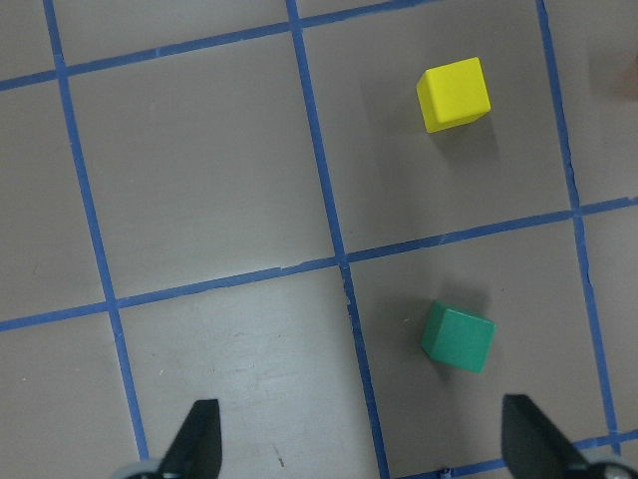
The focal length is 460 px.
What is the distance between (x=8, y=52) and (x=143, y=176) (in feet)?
0.596

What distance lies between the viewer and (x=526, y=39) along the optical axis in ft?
1.503

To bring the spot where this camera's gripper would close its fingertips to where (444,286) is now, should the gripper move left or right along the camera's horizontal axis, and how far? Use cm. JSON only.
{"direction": "right", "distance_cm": 11.1}

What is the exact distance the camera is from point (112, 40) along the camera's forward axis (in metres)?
0.458

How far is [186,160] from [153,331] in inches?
6.97

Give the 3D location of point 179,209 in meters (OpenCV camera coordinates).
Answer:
(-0.142, -0.032, 0.464)

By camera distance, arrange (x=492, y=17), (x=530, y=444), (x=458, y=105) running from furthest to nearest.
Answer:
(x=492, y=17) > (x=458, y=105) > (x=530, y=444)

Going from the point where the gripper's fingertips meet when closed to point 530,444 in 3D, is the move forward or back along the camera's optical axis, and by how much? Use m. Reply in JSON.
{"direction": "back", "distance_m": 0.036}

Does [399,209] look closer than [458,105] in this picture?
No

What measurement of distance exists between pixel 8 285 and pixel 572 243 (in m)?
0.573

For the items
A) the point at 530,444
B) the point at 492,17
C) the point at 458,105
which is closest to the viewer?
the point at 530,444

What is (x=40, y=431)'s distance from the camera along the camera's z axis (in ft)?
1.557

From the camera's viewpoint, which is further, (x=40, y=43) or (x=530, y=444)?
(x=40, y=43)

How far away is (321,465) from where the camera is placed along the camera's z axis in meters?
0.476

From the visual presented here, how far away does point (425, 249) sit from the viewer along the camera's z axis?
46.6 cm

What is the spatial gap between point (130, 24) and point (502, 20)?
1.212ft

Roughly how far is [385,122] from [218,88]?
16.9cm

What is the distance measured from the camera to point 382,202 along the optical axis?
1.524ft

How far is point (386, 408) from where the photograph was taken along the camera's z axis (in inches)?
18.63

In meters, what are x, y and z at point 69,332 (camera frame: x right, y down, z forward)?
(-0.257, 0.093, 0.470)

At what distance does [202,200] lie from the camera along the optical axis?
18.28 inches

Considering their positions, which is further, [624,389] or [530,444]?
[624,389]

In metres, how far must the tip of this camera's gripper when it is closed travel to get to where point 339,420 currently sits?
0.338

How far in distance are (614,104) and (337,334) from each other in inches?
14.23

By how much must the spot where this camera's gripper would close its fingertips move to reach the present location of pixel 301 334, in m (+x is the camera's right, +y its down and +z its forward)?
(-0.033, 0.037, 0.310)

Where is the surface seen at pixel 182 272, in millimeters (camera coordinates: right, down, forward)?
(-140, 32, 467)

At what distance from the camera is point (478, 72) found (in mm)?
411
